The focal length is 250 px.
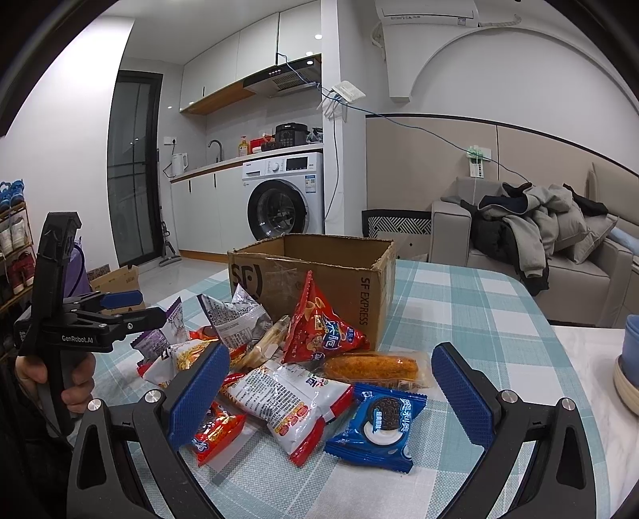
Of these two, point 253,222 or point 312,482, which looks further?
point 253,222

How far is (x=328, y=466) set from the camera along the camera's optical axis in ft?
0.554

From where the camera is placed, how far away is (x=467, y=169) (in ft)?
6.012

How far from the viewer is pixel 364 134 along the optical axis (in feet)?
6.698

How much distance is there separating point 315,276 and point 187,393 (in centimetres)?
23.2

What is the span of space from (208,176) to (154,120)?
125.2 centimetres

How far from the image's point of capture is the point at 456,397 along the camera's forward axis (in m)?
0.078

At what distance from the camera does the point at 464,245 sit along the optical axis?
1.222m

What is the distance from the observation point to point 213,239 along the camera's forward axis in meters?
2.448

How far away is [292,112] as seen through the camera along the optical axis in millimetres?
2178

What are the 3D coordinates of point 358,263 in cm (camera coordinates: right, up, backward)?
(5.3, 2.3, -46.2)

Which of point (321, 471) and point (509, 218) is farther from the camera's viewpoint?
point (509, 218)

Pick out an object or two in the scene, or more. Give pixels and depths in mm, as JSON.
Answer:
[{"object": "white packet", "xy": [288, 403], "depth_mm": 200}, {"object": "open cardboard box", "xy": [320, 272], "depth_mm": 289}, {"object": "red triangular packet", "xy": [324, 327], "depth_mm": 250}, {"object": "blue Oreo packet", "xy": [380, 423], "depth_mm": 184}]

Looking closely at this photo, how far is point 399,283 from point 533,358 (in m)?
0.343

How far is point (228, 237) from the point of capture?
7.656 feet

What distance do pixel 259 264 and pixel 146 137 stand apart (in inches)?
124.43

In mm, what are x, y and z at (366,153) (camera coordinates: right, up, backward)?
(345, 1199, -2172)

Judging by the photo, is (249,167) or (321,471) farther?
(249,167)
